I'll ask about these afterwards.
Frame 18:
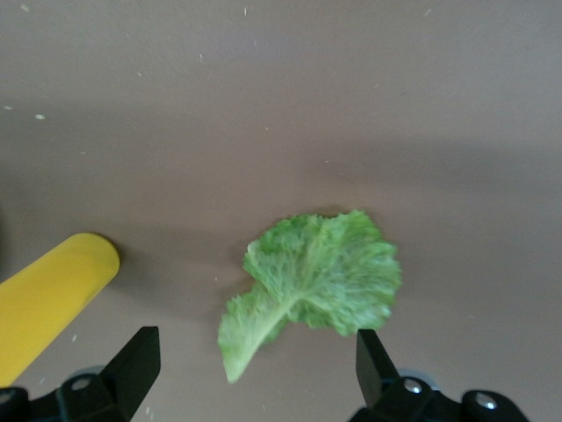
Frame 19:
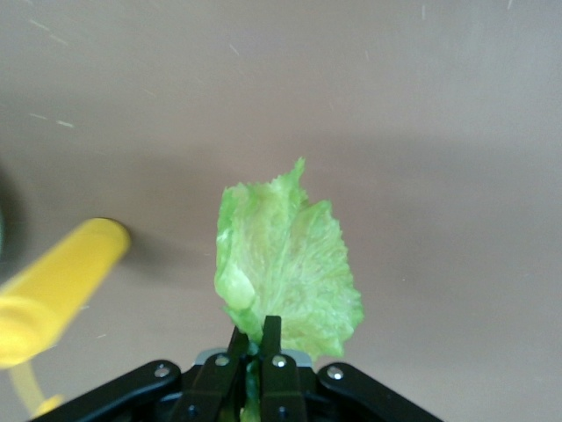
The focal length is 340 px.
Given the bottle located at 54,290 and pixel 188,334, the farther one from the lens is pixel 188,334.
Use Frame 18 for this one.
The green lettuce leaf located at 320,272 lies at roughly 25.9 centimeters from the camera.
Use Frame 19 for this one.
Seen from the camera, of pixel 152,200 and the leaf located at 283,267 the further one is pixel 152,200.
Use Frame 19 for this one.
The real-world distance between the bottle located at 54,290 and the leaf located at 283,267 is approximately 17.9 centimeters.
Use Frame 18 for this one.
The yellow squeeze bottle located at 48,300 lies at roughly 20.8 centimeters from the camera.
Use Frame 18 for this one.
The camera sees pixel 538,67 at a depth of 21.8 centimeters.
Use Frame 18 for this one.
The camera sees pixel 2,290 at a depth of 19.8 centimeters.
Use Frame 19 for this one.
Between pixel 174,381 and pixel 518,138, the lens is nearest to pixel 174,381.
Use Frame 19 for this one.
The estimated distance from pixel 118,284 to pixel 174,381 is 29.4 centimeters.
